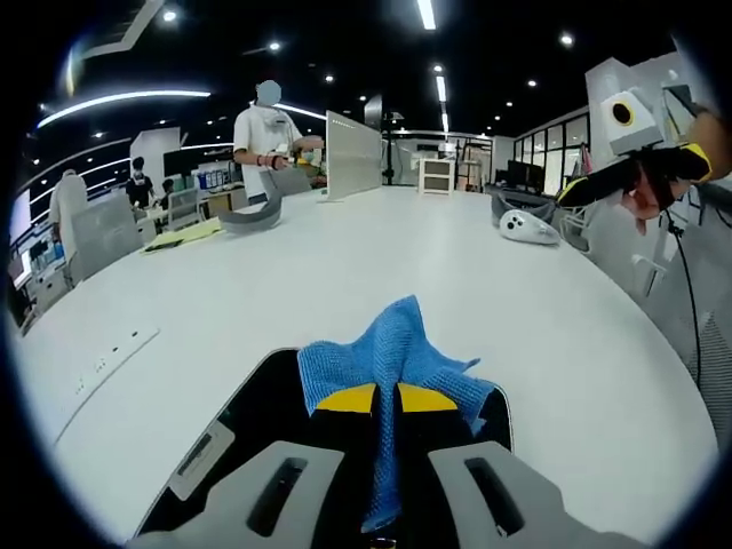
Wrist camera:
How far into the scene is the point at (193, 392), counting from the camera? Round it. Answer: 12 centimeters
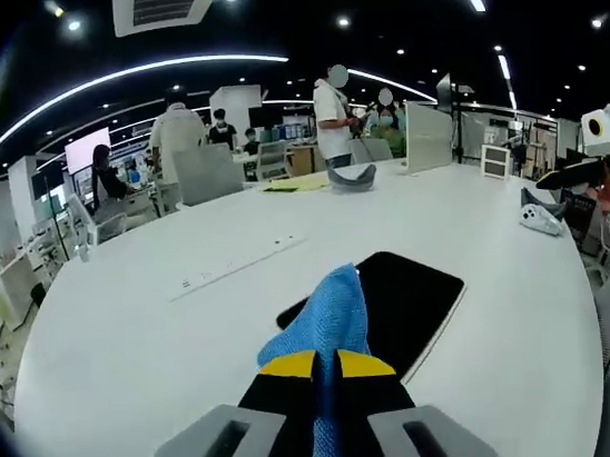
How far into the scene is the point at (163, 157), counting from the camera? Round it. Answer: 176 centimeters
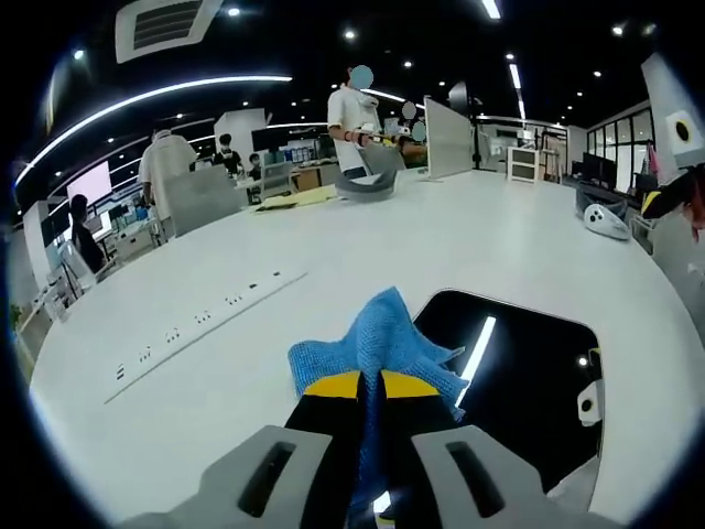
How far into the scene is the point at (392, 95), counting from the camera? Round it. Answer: 456 centimeters
